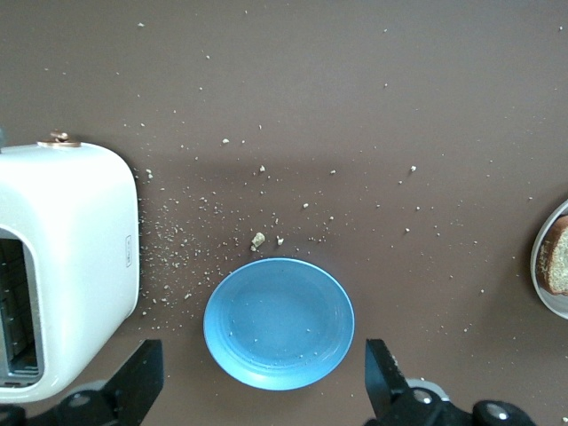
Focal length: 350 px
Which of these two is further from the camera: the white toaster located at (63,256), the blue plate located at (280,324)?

The blue plate is further.

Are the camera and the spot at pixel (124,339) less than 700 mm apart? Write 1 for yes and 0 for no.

1

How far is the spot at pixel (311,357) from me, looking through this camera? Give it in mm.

Looks like 482 mm.

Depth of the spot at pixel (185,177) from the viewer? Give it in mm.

I'd estimate 418 mm.

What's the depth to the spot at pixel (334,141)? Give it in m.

Its depth is about 0.412 m.

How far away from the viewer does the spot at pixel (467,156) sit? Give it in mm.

Close to 421 mm.

